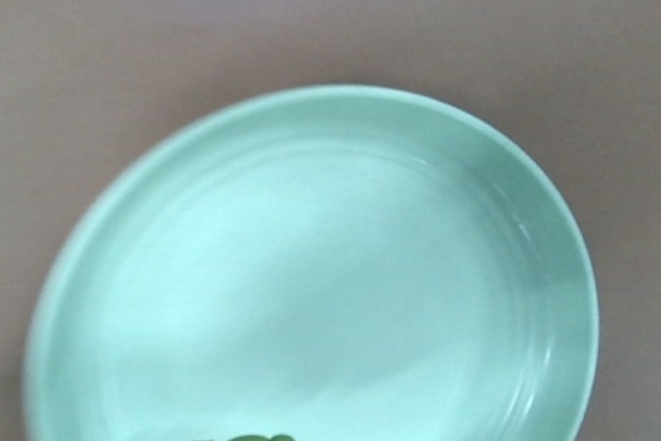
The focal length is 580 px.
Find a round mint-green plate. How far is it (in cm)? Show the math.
Position in the image: (340, 268)
Opposite edges: (39, 305), (596, 321)
Apparent size = sqrt((596 - 39)^2 + (321 - 305)^2) = 557 px
Physical size: about 19.2 cm
Distance = focal length * physical size / apparent size = 580 * 19.2 / 557 = 20.0 cm
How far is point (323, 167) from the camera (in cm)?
19.2
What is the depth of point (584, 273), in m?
0.205
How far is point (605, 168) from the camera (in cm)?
22.3
